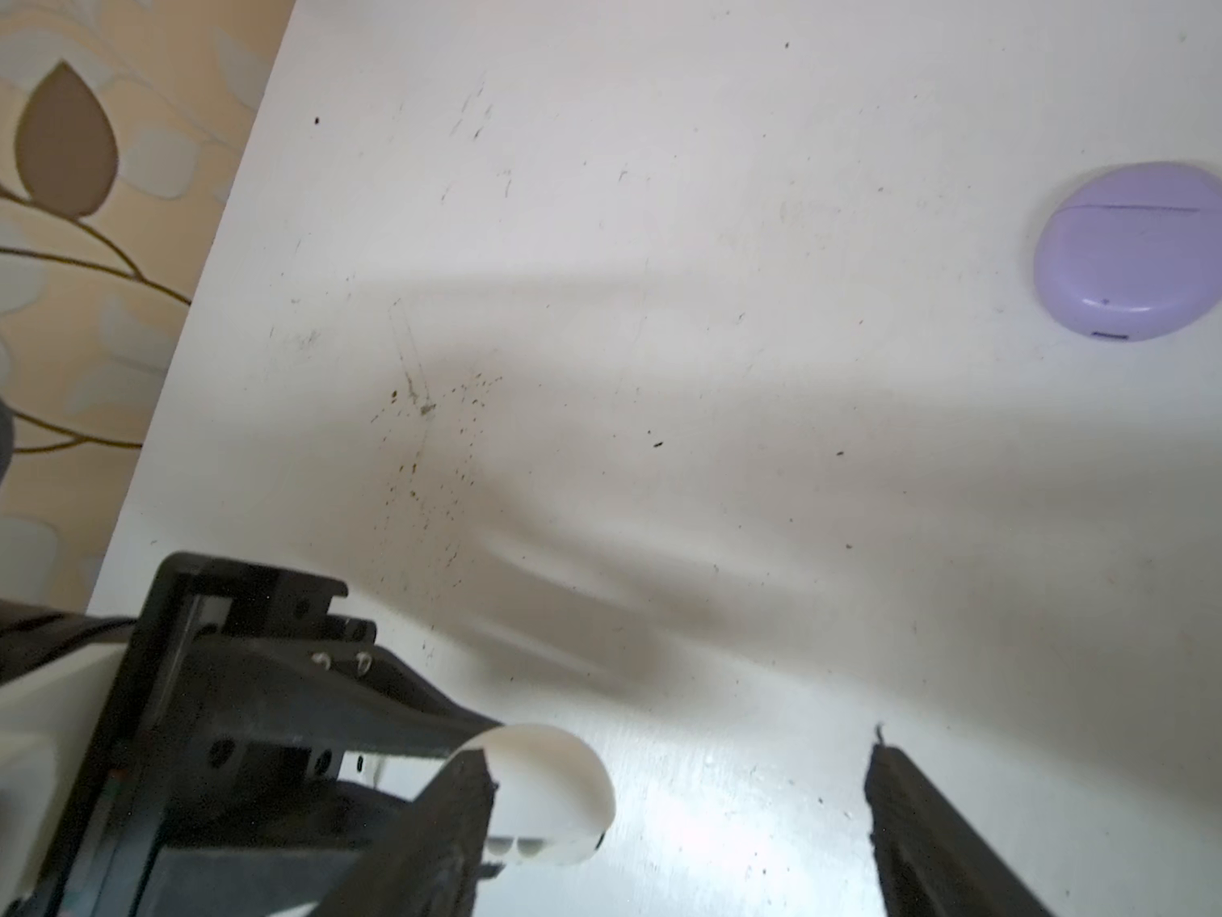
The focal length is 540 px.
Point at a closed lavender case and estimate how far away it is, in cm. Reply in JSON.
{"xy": [1140, 251], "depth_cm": 15.4}
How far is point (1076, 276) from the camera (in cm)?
16.2
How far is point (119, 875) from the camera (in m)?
0.130
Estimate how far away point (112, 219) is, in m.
0.478
